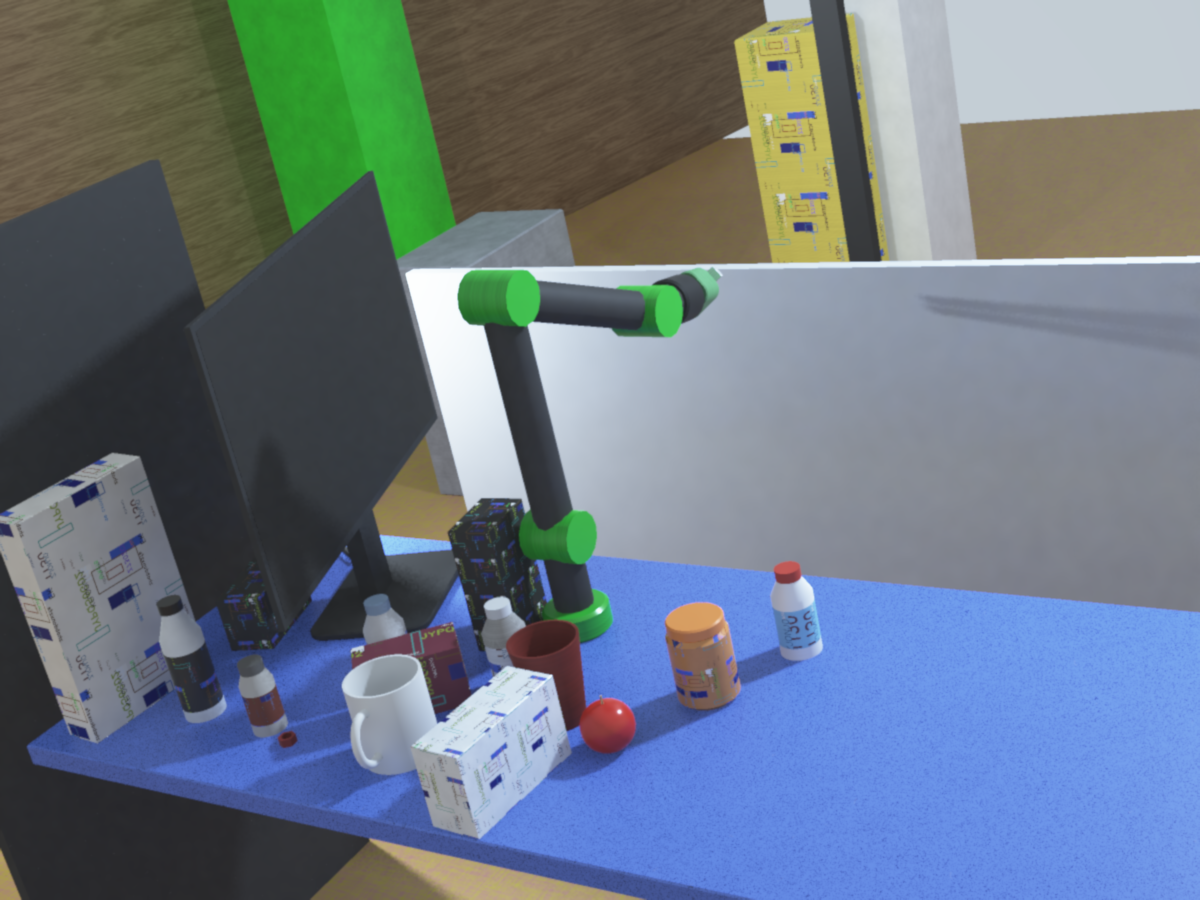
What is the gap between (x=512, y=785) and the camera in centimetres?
179.7

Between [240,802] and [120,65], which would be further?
[120,65]

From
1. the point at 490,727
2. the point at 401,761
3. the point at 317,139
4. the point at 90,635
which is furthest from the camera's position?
the point at 317,139

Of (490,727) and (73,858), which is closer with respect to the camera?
(490,727)

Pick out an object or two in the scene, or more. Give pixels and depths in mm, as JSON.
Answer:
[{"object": "nut", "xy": [287, 739], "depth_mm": 2008}, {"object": "bottle", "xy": [189, 662], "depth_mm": 2078}]

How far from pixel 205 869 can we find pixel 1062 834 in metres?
1.45

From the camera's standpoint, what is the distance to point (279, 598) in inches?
78.43

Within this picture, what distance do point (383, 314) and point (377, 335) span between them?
0.04 meters

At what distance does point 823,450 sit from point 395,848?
1011 mm

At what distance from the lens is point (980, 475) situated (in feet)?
7.71

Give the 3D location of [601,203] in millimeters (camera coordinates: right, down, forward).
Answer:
(6, -924, 6418)

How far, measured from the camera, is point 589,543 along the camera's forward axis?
2.08 metres

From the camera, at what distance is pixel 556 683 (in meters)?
1.89

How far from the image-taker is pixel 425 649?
2.00m

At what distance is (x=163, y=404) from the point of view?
2.46m

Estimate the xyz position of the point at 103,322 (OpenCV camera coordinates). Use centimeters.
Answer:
(-68.4, -17.6, 236.2)

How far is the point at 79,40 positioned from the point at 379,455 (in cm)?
299.3

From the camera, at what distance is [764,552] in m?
2.61
